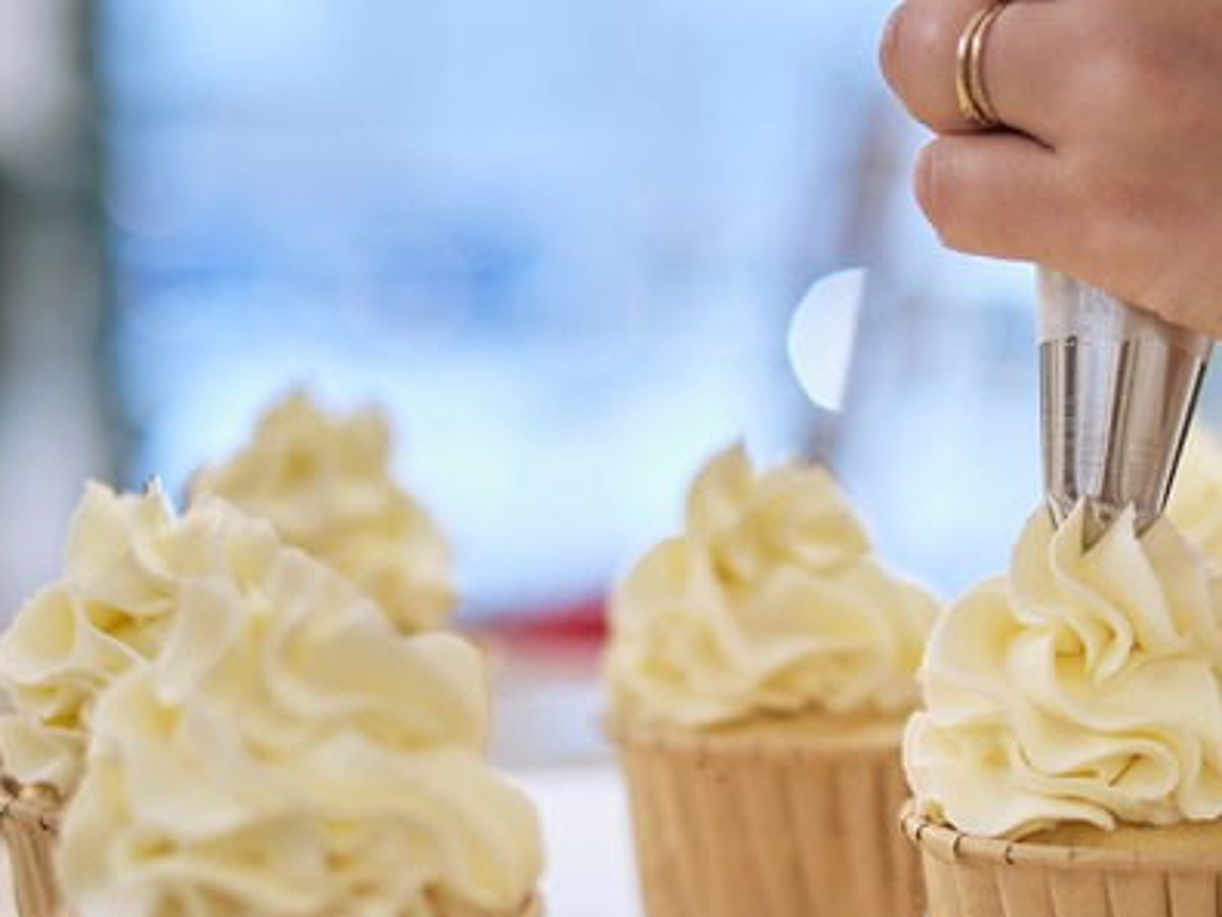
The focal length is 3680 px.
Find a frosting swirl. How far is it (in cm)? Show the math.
Position in the image: (294, 776)
Edges: (91, 764), (523, 795)
Span in the image = √((523 - 91)² + (795 - 764)²) = 433 px
Real span ≈ 5.6 cm
Depth = focal length × real span / span in the image = 3680 × 5.6 / 433 = 47.6 cm
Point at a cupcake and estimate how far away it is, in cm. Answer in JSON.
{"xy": [300, 912], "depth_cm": 46.3}
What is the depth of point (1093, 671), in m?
0.542
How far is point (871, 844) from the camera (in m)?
0.621
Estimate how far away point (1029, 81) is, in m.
0.497
